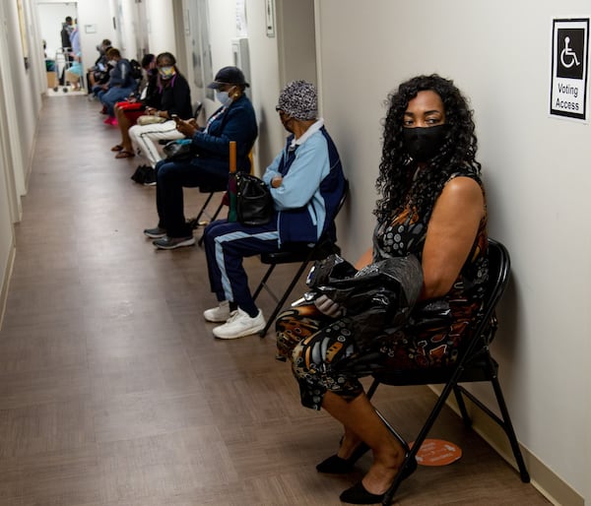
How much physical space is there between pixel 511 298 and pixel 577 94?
87 centimetres

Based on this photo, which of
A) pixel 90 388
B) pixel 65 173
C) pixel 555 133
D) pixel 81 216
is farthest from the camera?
pixel 65 173

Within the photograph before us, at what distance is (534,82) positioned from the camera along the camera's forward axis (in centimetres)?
277

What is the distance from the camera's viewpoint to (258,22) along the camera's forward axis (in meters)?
6.46

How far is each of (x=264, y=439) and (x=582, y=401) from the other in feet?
4.47

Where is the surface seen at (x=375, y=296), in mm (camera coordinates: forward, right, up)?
(2754, 261, -142)

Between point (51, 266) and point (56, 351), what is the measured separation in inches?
68.9

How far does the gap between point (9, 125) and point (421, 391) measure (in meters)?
5.74

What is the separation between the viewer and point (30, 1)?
1923 centimetres

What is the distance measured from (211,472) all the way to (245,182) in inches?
73.1

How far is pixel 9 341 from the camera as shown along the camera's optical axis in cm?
479

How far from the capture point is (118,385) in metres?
4.16

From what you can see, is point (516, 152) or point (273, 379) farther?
point (273, 379)

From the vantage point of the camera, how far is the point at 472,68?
10.5 ft

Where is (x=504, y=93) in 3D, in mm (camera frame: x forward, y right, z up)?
(2971, 733, 560)

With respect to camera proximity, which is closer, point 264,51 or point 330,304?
point 330,304

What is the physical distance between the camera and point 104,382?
4.20m

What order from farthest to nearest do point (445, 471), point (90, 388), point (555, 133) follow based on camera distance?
point (90, 388), point (445, 471), point (555, 133)

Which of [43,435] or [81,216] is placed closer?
[43,435]

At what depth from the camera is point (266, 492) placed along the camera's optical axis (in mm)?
3117

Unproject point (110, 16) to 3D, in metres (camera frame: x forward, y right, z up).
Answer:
(22.50, -4.90, 6.28)

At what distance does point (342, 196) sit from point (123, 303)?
1.67 meters

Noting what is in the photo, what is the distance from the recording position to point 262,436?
11.6 ft
